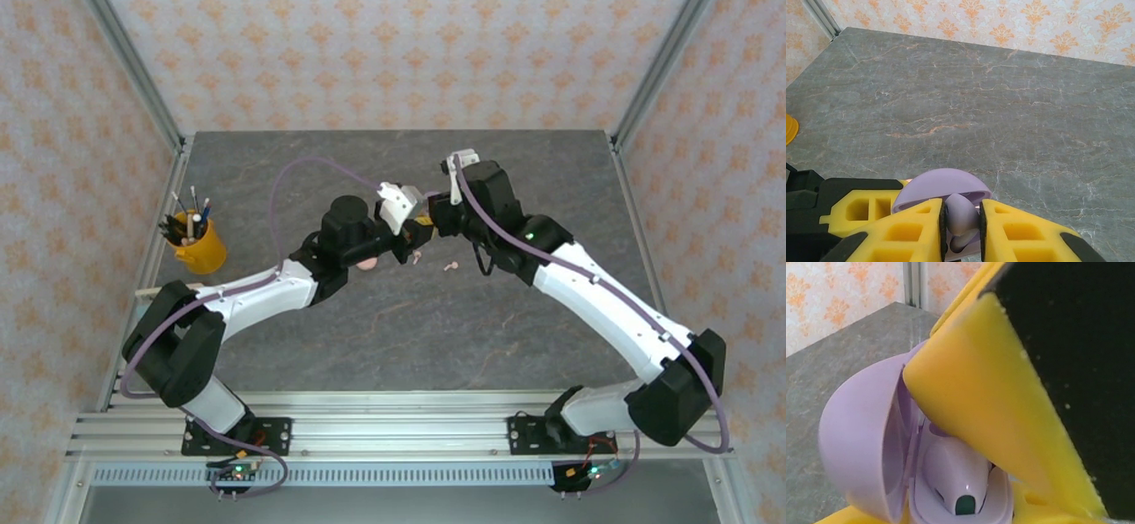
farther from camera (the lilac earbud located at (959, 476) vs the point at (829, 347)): the point at (829, 347)
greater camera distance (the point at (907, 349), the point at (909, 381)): the point at (907, 349)
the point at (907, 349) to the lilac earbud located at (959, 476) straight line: 545 mm
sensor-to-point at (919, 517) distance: 61 mm
